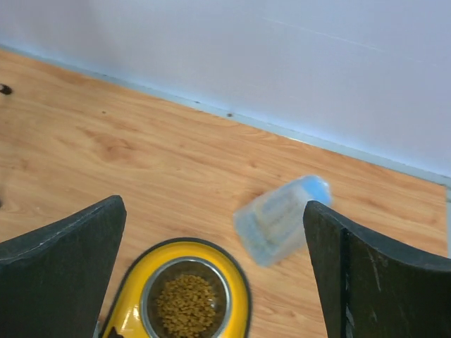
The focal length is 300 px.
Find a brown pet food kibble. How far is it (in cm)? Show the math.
Position in the image: (187, 297)
Opposite edges: (157, 307), (211, 305)
Apparent size = sqrt((211 - 157)^2 + (307 - 305)^2) = 54 px
Physical size ≈ 8.4 cm
Depth = focal length * physical size / apparent size = 300 * 8.4 / 54 = 46.7 cm
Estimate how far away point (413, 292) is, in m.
0.06
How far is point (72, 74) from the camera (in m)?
0.68
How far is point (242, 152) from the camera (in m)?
0.63
